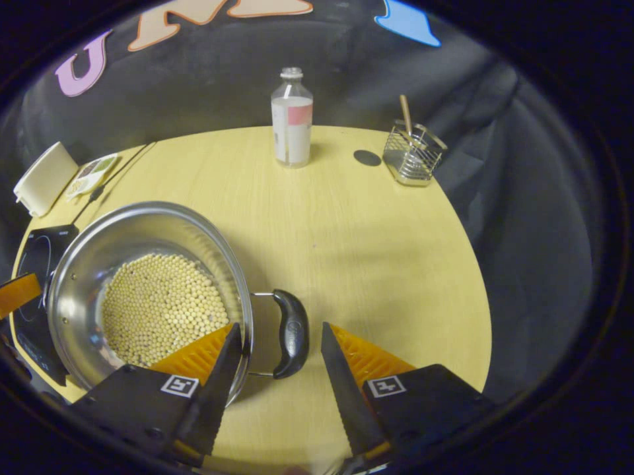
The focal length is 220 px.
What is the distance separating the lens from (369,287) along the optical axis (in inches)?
9.72

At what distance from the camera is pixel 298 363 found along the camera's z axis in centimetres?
13.0

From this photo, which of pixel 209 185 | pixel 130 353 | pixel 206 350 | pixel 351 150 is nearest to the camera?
pixel 206 350

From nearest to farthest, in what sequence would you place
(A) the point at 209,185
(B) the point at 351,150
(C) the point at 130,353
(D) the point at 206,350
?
1. (D) the point at 206,350
2. (C) the point at 130,353
3. (A) the point at 209,185
4. (B) the point at 351,150

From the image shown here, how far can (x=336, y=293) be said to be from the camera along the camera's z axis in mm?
239

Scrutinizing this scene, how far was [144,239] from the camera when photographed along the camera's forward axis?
0.20m

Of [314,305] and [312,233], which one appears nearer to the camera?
[314,305]

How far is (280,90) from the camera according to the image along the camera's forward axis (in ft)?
0.77

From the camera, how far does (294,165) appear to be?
1.145 ft

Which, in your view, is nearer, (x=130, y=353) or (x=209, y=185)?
(x=130, y=353)

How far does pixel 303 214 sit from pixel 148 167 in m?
0.37

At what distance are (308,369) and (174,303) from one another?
0.17 meters

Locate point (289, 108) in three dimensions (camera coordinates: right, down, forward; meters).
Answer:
(-0.030, -0.207, 0.247)

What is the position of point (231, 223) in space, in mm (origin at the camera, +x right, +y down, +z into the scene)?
(-118, -23, 278)

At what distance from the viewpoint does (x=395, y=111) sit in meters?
0.42

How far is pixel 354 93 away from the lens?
373 millimetres

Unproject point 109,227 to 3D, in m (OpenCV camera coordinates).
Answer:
(-0.246, -0.017, 0.164)

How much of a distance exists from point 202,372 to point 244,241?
0.21 m

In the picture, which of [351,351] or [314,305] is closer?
[351,351]

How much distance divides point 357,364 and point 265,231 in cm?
22.1

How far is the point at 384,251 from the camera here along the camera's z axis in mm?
280

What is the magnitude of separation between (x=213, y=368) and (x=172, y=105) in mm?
559

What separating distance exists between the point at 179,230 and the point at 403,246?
0.29 metres
